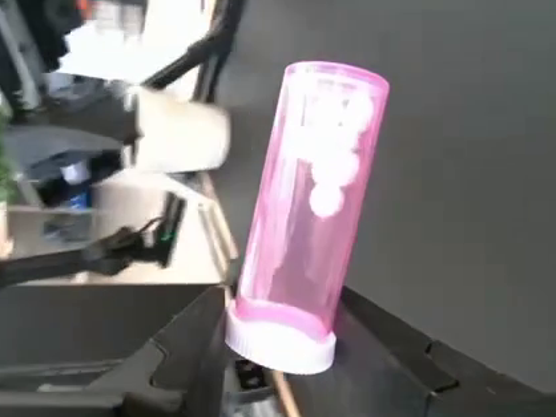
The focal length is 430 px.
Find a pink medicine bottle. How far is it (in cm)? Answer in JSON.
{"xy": [318, 201], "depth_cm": 8.7}
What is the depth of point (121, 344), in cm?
225.8
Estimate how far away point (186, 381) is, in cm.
6.1
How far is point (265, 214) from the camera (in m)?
0.093
